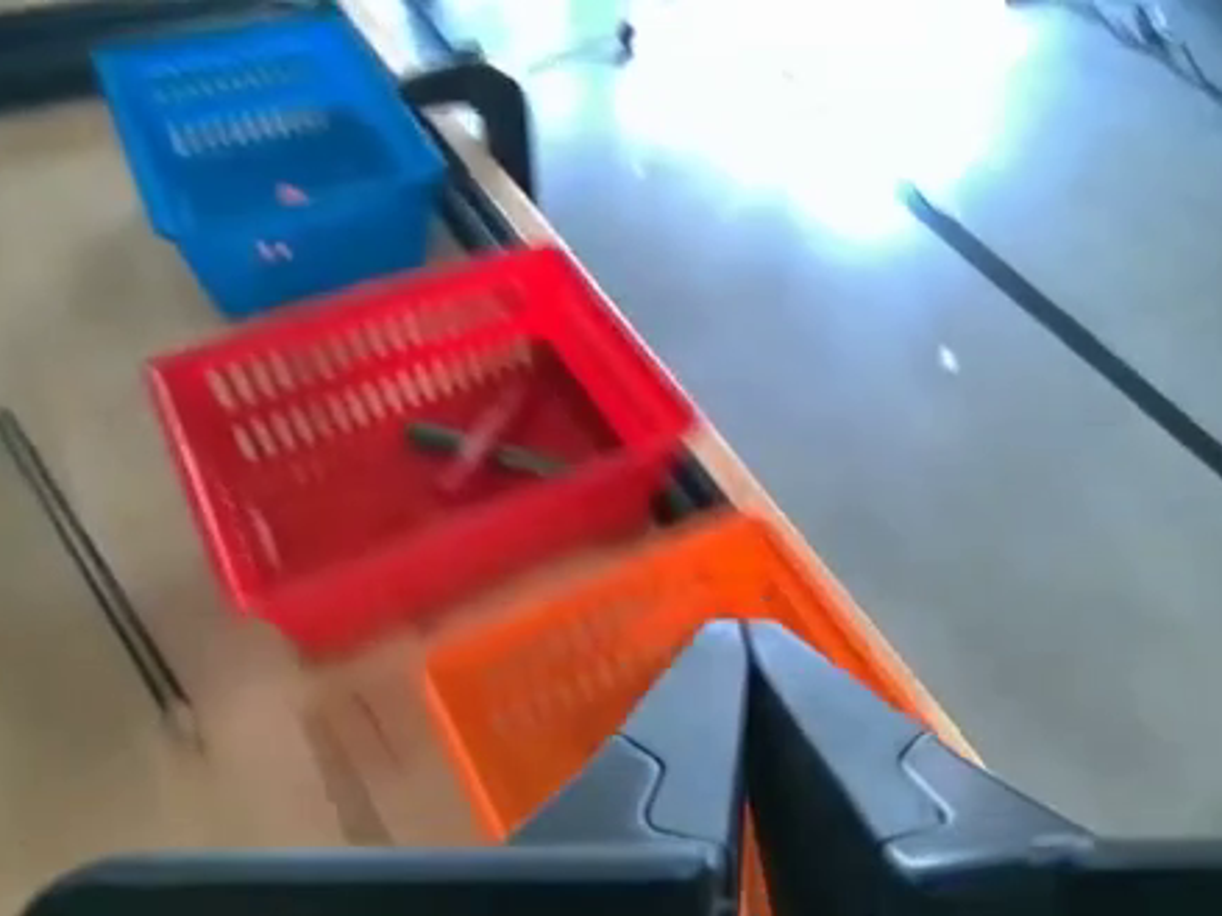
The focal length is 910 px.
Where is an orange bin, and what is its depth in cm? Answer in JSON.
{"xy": [591, 669], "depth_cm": 27.8}
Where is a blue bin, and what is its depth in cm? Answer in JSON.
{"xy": [274, 140], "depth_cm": 45.7}
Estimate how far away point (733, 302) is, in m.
1.662
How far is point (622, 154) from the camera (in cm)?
193.4
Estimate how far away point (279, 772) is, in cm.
27.3
